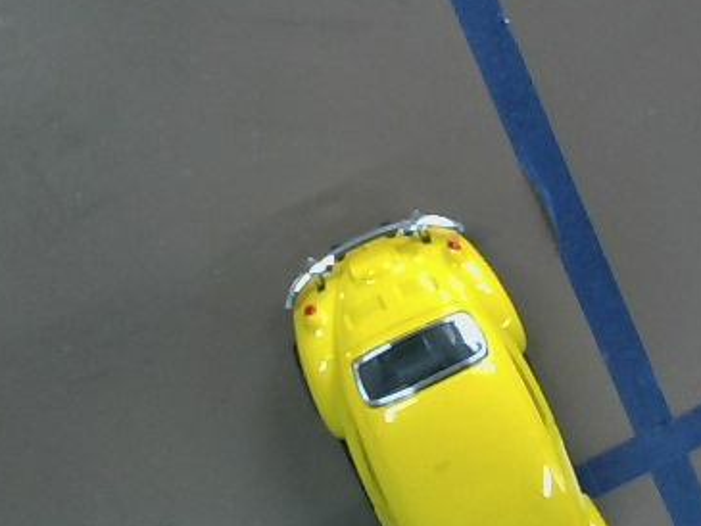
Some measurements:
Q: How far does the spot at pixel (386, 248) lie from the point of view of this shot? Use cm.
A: 18.4 cm, roughly.
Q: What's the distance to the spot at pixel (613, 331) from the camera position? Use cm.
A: Roughly 20.5 cm.
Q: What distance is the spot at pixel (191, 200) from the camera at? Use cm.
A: Depth: 19.3 cm.
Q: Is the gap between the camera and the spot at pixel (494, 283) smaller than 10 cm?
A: No.
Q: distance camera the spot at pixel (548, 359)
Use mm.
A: It's about 205 mm away.
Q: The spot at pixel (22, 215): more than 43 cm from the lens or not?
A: No.
